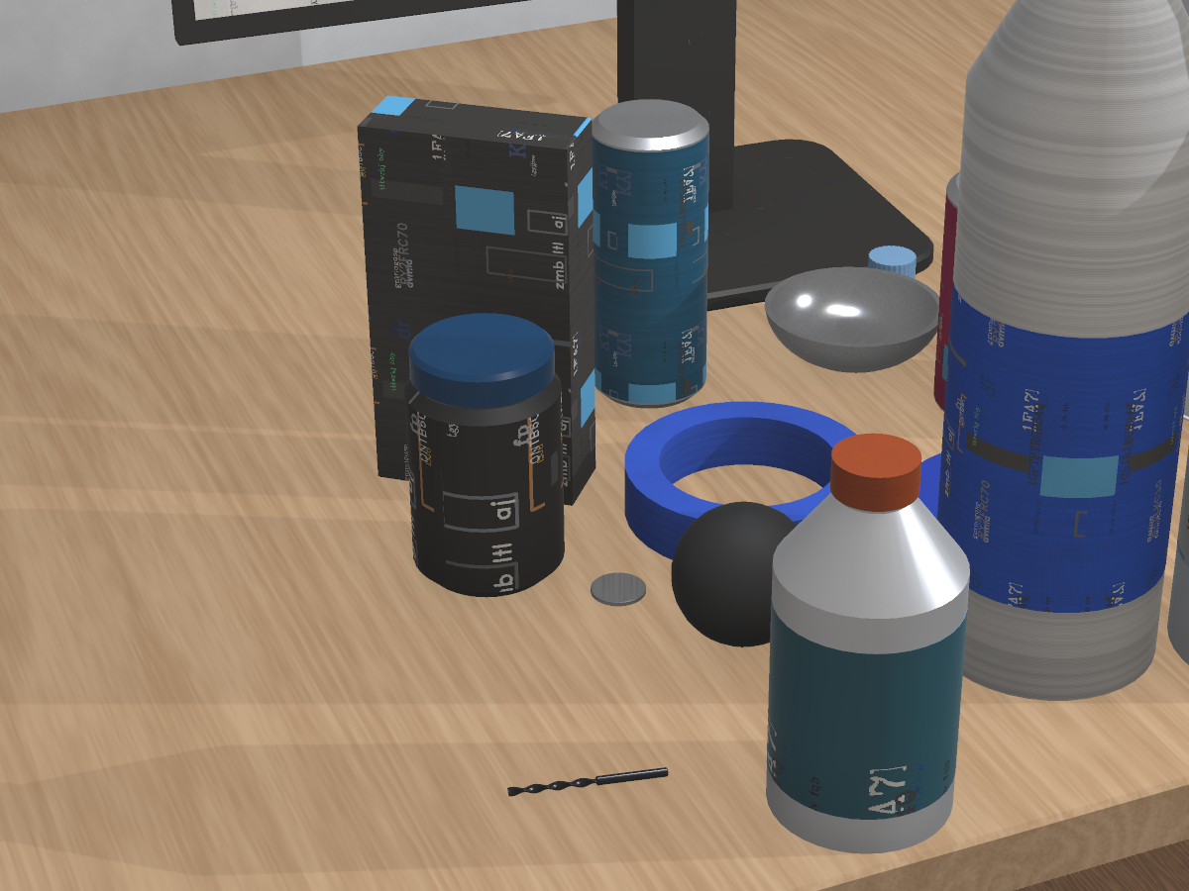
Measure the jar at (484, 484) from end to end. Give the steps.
Physical size ≈ 11.4 cm
Edge pixels: (480, 313), (488, 596)
Apparent size = √((488 − 480)² + (596 − 313)²) = 283 px
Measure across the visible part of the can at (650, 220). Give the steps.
Physical size ≈ 14.0 cm
Edge pixels: (650, 99), (650, 408)
Apparent size = 408 − 99 = 309 px
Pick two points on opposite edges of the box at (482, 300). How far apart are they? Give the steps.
Physical size ≈ 9.5 cm
Edge pixels: (368, 302), (593, 299)
Apparent size = √((593 − 368)² + (302 − 299)²) = 225 px
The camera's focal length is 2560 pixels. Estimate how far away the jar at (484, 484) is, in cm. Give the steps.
Depth = focal length × physical size ÷ apparent size = 2560 × 11.4 ÷ 283 = 103.1 cm
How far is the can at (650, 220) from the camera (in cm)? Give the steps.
Depth = focal length × physical size ÷ apparent size = 2560 × 14.0 ÷ 309 = 116.0 cm
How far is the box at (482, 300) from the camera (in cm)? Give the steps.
Depth = focal length × physical size ÷ apparent size = 2560 × 9.5 ÷ 225 = 108.1 cm
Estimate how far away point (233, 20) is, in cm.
119.3
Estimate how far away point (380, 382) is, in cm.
110.0
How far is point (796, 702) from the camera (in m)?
0.877
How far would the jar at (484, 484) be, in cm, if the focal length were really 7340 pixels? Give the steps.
Depth = focal length × physical size ÷ apparent size = 7340 × 11.4 ÷ 283 = 295.7 cm
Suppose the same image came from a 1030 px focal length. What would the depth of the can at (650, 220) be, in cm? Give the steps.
Depth = focal length × physical size ÷ apparent size = 1030 × 14.0 ÷ 309 = 46.7 cm
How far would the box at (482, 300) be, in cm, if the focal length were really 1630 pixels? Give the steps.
Depth = focal length × physical size ÷ apparent size = 1630 × 9.5 ÷ 225 = 68.8 cm
